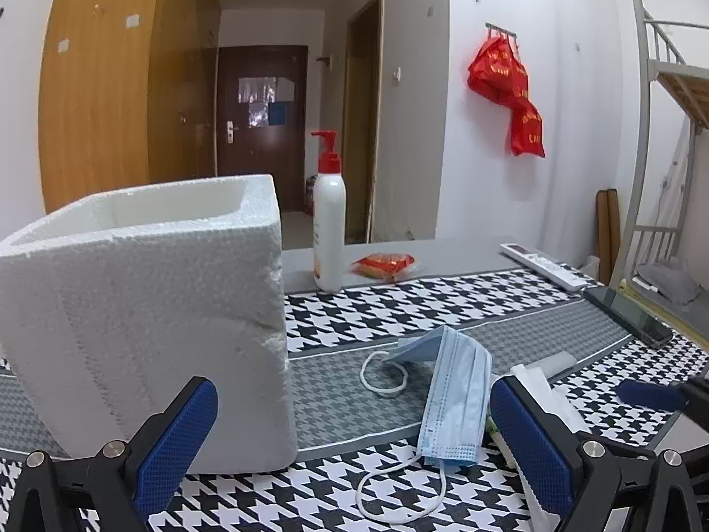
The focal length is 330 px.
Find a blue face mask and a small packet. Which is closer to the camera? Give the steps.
Blue face mask: at (458, 396), depth ≈ 20.8 cm
Small packet: at (381, 266), depth ≈ 45.8 cm
Compare the depths: 20.8 < 45.8
Answer: blue face mask
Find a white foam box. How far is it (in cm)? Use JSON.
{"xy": [125, 294], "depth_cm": 11.4}
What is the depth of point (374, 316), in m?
0.373
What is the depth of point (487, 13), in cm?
108.4
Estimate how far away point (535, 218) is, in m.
1.659
